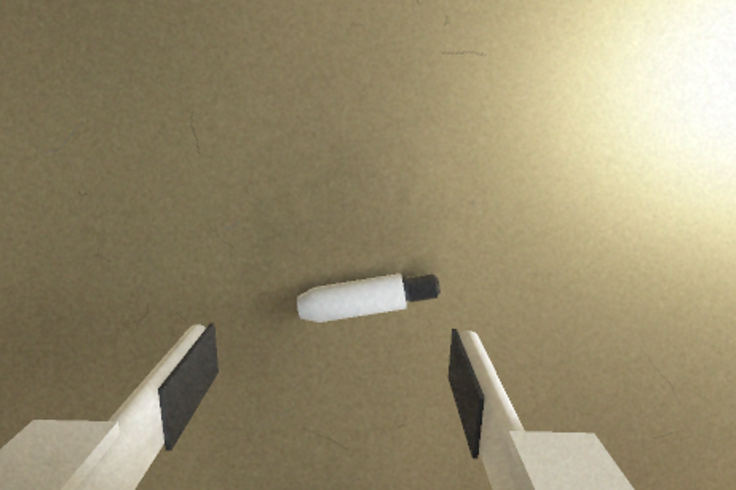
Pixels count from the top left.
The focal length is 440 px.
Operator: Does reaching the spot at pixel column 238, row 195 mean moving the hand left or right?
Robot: Compared with the jaws, the spot at pixel column 238, row 195 is off to the left.
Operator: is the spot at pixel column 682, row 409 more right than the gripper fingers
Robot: Yes
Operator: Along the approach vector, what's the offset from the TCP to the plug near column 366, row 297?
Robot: Along where the gripper points, the separation between its tips and the plug near column 366, row 297 is 3.5 centimetres.
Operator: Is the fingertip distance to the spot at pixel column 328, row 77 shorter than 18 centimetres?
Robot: Yes
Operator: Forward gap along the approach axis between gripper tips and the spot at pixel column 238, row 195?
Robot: The forward offset of the spot at pixel column 238, row 195 from the gripper's fingertips along the tool axis is 4.7 centimetres.
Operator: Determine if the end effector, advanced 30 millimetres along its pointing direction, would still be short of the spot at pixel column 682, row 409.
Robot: Yes
